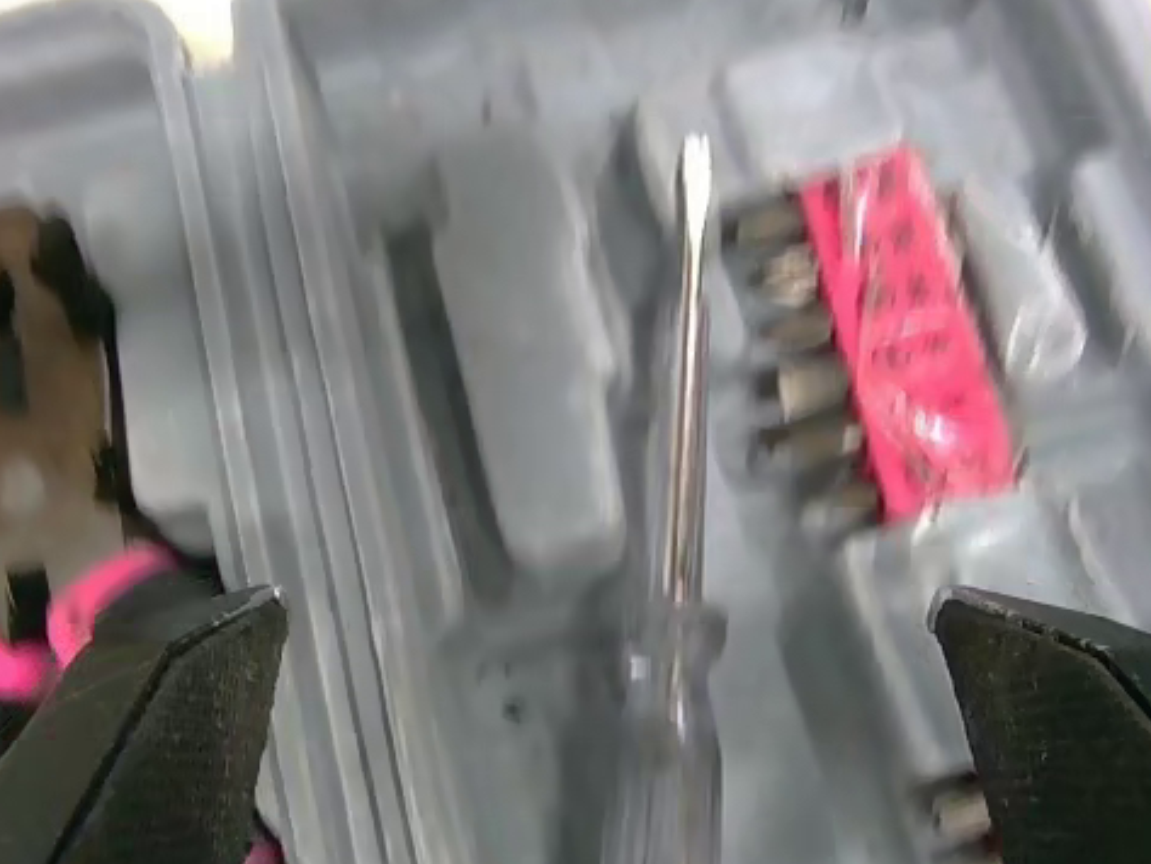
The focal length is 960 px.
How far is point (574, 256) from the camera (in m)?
0.130
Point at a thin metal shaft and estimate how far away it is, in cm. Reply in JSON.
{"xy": [681, 576], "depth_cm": 12.4}
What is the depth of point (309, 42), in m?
0.147
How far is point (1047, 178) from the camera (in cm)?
13.2
